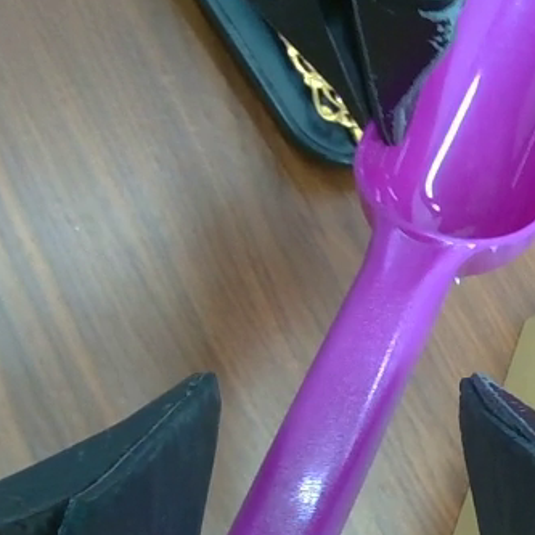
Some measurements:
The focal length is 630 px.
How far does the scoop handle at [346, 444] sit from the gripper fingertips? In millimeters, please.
14
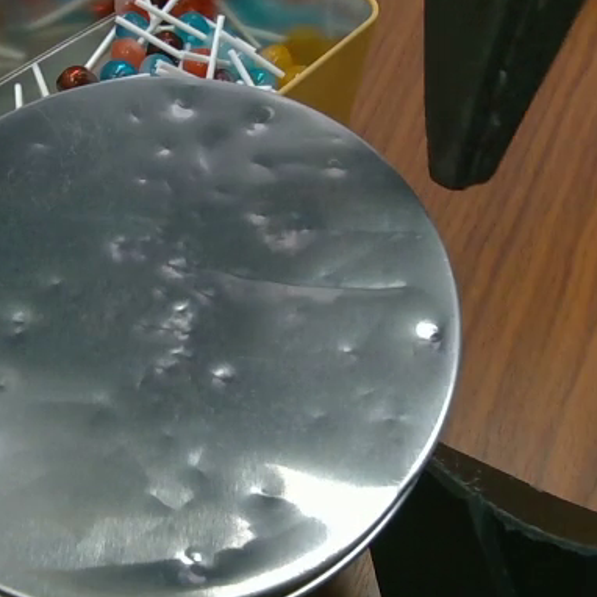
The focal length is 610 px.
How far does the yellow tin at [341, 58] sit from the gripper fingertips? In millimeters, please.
122
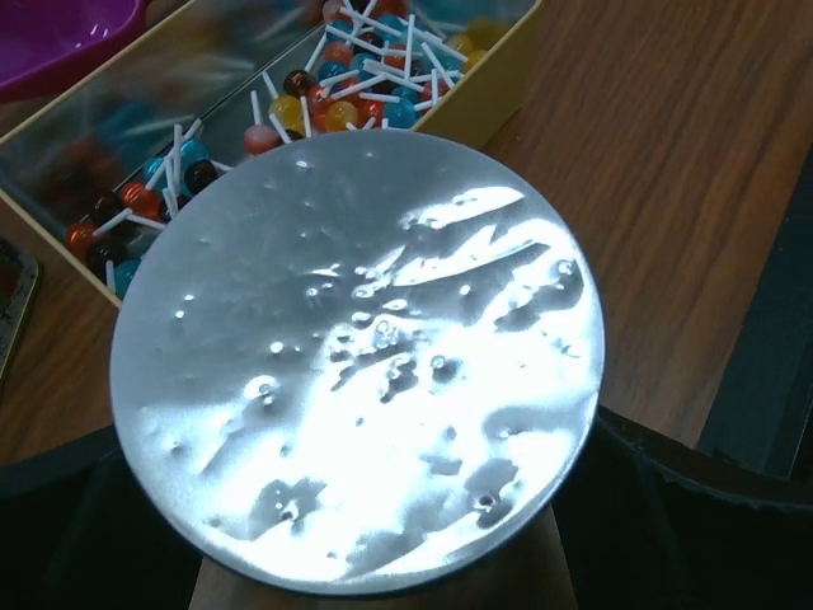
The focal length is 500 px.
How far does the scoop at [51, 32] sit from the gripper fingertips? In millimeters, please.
247
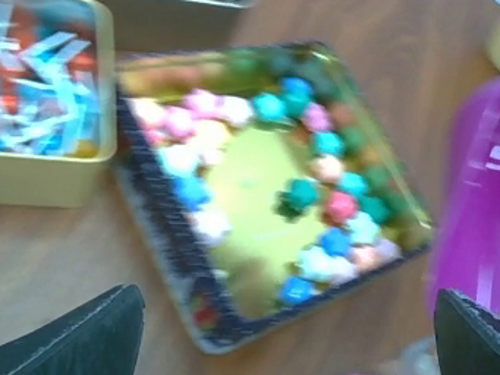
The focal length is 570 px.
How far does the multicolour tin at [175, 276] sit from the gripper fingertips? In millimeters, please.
186
